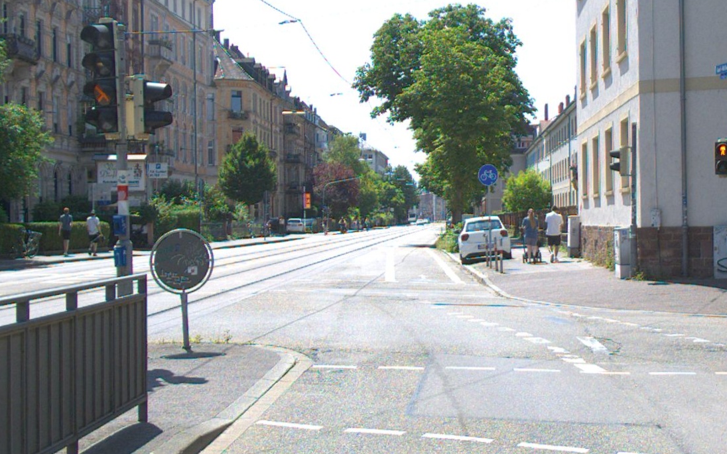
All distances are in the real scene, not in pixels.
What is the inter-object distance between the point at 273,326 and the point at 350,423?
6871mm

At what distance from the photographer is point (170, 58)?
80.9 metres

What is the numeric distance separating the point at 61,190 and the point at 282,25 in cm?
4027

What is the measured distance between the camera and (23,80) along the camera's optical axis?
180 feet

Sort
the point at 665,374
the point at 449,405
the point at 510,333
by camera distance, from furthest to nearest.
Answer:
the point at 510,333, the point at 665,374, the point at 449,405

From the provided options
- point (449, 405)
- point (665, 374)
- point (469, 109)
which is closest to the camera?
point (449, 405)

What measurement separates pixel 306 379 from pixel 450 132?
41885 millimetres

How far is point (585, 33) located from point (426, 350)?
2208cm

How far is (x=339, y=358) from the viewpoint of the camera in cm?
1175

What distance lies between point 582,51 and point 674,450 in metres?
27.5

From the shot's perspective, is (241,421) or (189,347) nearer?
(241,421)

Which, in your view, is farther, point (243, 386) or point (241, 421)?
point (243, 386)

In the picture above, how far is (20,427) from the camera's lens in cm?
563

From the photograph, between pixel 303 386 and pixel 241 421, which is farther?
pixel 303 386

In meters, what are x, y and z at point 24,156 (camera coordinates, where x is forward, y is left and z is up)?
(39.86, 12.14, 2.40)

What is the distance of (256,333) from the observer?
46.8ft

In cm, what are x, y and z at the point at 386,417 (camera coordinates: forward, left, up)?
(844, -18, -142)

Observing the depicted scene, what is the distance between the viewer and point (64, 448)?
6.13 m

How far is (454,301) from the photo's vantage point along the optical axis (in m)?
20.3

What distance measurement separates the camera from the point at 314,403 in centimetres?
915

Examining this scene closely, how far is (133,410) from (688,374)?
577 centimetres

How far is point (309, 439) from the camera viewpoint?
25.0 feet

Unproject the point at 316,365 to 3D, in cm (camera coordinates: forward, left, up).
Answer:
(1133, 49, -138)
